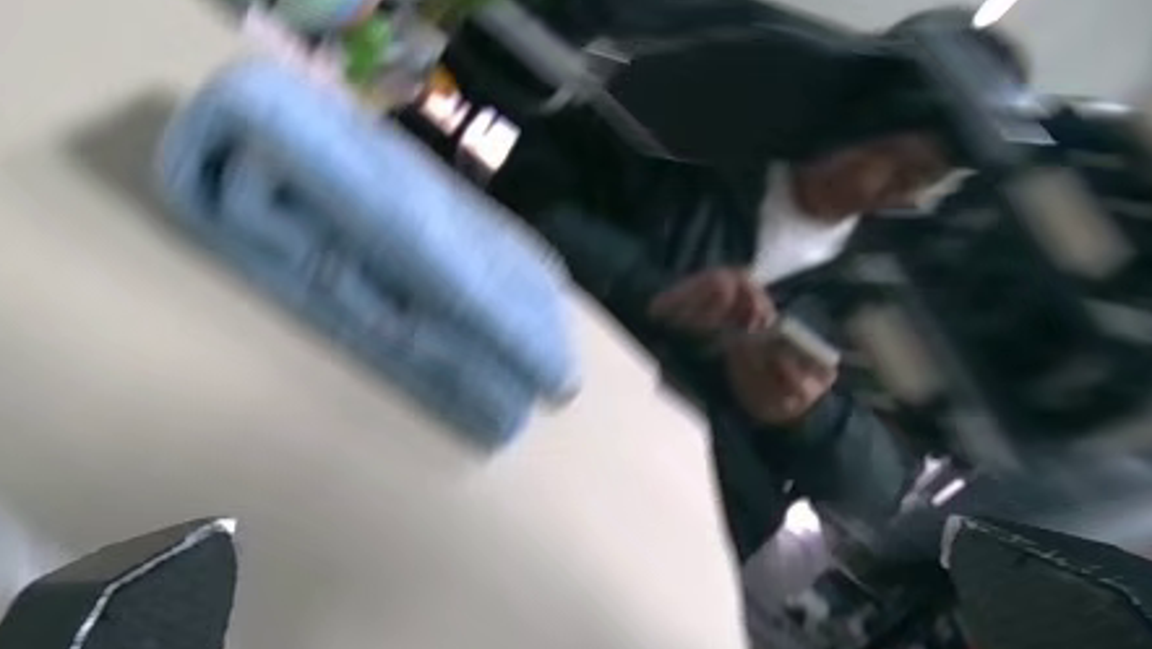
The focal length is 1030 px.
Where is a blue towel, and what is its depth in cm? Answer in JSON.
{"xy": [298, 186], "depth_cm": 33.2}
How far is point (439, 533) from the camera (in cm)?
29.9
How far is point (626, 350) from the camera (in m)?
0.630
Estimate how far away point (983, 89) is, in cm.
18.1
